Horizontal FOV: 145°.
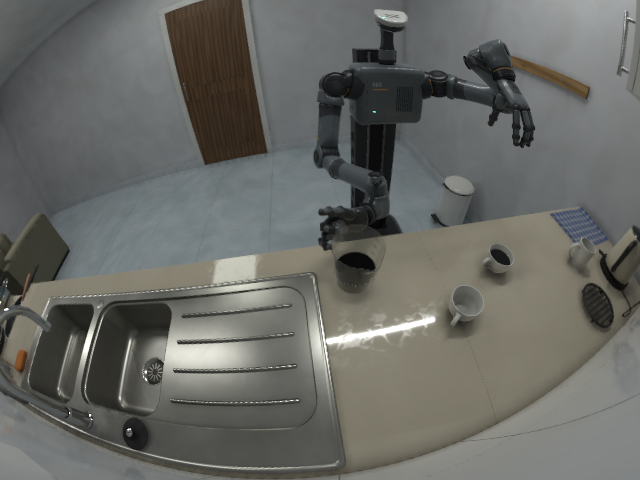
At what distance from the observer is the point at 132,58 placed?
71.31 inches

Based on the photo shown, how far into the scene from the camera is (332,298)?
626mm

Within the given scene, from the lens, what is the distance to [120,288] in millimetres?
676

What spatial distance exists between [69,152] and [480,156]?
5104mm

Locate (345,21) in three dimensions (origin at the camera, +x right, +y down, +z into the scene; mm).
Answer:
(274, -2346, 2002)

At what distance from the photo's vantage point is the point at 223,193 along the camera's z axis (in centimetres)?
248.2

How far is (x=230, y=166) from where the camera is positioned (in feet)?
9.52

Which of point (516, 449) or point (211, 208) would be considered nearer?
point (516, 449)

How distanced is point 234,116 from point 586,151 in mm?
3191

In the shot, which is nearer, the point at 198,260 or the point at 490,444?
the point at 490,444

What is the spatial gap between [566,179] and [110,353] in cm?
216.9

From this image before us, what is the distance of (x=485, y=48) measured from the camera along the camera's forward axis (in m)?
0.41

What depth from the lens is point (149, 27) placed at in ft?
5.32

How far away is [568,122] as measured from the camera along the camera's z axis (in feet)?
2.47

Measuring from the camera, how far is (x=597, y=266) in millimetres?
562

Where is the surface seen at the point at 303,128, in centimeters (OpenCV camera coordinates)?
(-20.2, -136.7, 290.1)

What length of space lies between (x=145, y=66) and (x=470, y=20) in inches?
128.11

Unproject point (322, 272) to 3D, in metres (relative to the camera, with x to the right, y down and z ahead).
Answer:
(0.007, 0.088, 0.686)

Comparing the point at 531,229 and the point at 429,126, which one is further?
the point at 429,126

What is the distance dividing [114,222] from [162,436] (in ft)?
9.82

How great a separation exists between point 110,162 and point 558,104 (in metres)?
4.69

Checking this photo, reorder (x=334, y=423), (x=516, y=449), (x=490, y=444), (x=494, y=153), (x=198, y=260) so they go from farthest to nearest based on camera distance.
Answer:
(x=198, y=260) → (x=494, y=153) → (x=334, y=423) → (x=490, y=444) → (x=516, y=449)

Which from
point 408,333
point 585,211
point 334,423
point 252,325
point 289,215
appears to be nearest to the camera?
point 334,423
